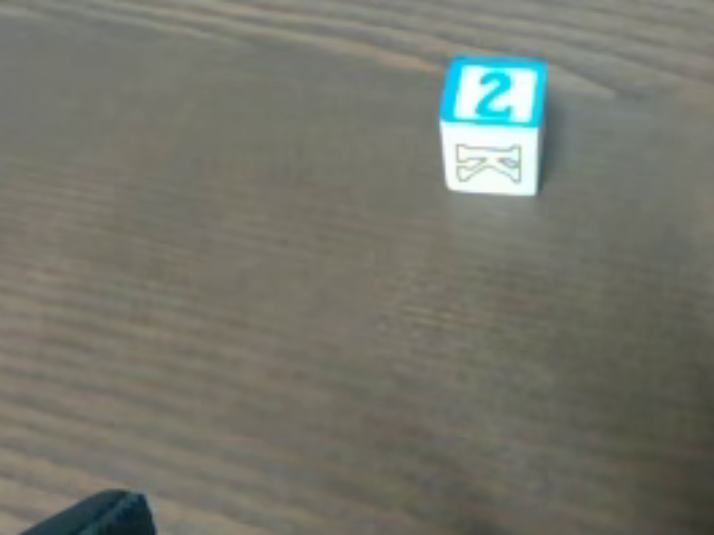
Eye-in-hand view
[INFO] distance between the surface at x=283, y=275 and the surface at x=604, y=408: 0.101m
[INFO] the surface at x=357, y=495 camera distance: 0.225m
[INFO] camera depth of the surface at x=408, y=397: 0.239m
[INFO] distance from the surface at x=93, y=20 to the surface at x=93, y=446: 0.179m
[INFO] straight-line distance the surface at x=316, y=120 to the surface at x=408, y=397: 0.112m
